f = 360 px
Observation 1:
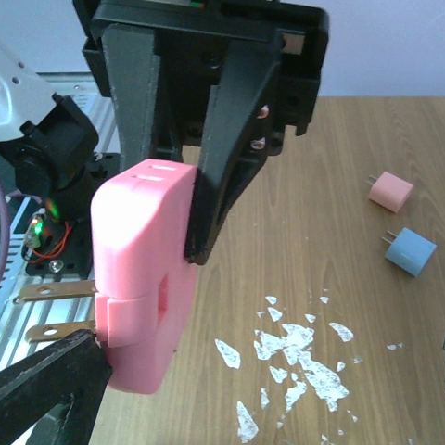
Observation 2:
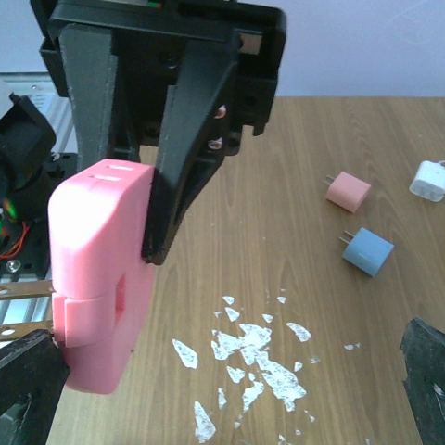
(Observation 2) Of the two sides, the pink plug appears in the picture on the right.
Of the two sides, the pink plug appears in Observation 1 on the right.
